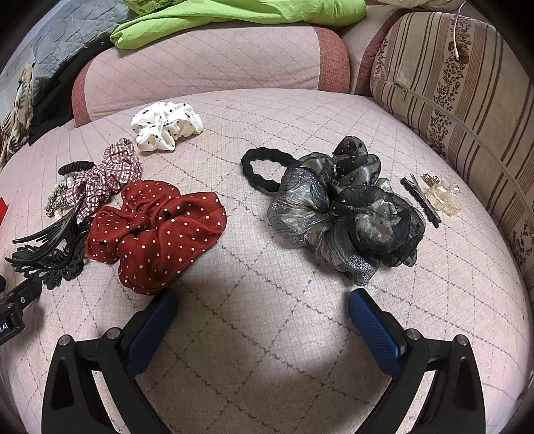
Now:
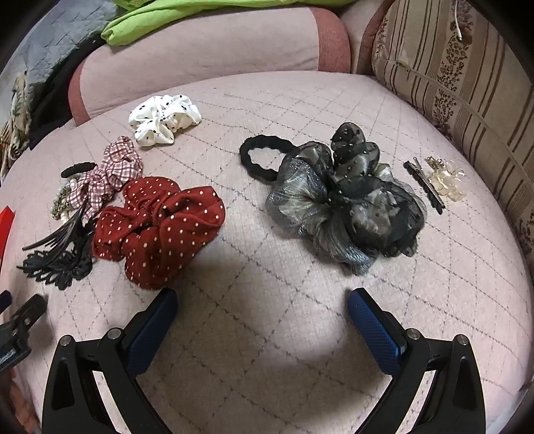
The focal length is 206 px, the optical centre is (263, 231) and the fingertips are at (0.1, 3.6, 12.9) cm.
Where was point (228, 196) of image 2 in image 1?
[229, 205]
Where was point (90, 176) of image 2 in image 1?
[89, 175]
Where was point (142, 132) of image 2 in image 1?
[144, 136]
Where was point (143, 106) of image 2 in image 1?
[146, 111]
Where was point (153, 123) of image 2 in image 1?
[156, 128]
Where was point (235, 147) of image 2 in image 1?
[236, 157]
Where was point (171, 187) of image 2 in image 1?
[171, 192]
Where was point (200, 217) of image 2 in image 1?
[201, 222]
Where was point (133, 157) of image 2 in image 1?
[133, 160]
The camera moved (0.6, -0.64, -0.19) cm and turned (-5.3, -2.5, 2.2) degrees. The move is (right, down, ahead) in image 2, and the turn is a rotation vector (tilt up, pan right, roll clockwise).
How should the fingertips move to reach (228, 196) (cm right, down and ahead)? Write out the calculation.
In image 1: (229, 205)
Lens distortion: small
Without the rotation = (229, 205) rotated by (5.3, 2.5, -2.2) degrees = (236, 187)
Parallax in y = 187 − 196 = -9 px, too small to triangulate
Depth by eye ≈ 15.1 cm
Right of the camera = (x − centre x) × depth / focal length = (228 − 263) × 15.1 / 206 = -2.6 cm
Down from the camera = (y − centre y) × depth / focal length = (196 − 231) × 15.1 / 206 = -2.6 cm
Offset = (right, down, depth) − fingertips = (-2.6, -2.6, 15.1) − (0.1, 3.6, 12.9) = (-2.7, -6.2, 2.2) cm
Between the fingers? no
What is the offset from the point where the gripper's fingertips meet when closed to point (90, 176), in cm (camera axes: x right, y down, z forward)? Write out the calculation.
In image 1: (89, 175)
Lens distortion: too large to triangulate
Depth by eye ≈ 14.5 cm
Right of the camera ≈ -17.2 cm
Down from the camera ≈ -5.4 cm
Offset = (right, down, depth) − fingertips = (-17.2, -5.4, 14.5) − (0.1, 3.6, 12.9) = (-17.3, -9.0, 1.6) cm
Between the fingers? no
